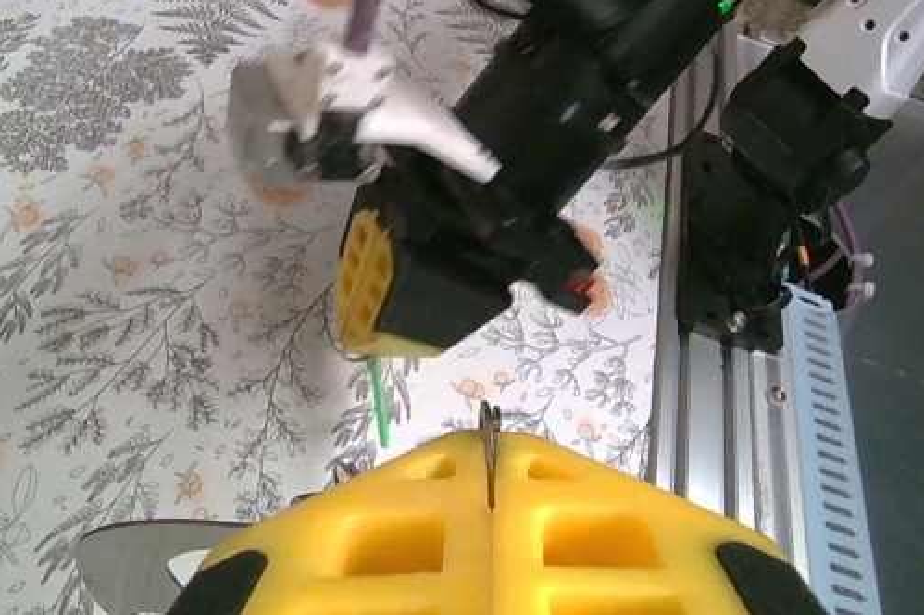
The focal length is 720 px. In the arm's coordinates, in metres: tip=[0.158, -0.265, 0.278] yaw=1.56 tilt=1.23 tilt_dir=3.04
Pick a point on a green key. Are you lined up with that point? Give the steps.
Green key: pixel (378, 408)
Spot straight below the gripper: below the image
Offset right in the image ≈ 0.004 m
Offset up in the image ≈ 0.141 m
Image right, in the arm's axes = (cos(yaw), sin(yaw)) = (cos(1.56), sin(1.56)) = (0.011, 1.000)
Image up, in the arm's axes = (-sin(yaw), cos(yaw)) = (-1.000, 0.011)
Move = offset right × image right + offset up × image up = 0.004 × (0.011, 1.000) + 0.141 × (-1.000, 0.011) = (-0.141, 0.006) m
Target = tip + move = (0.158, -0.265) + (-0.141, 0.006) = (0.017, -0.259) m
Distance to move = √((-0.141)² + 0.006²) = 0.141 m
Lined up (within 0.02 m)? 0.141 ≥ 0.02, so no
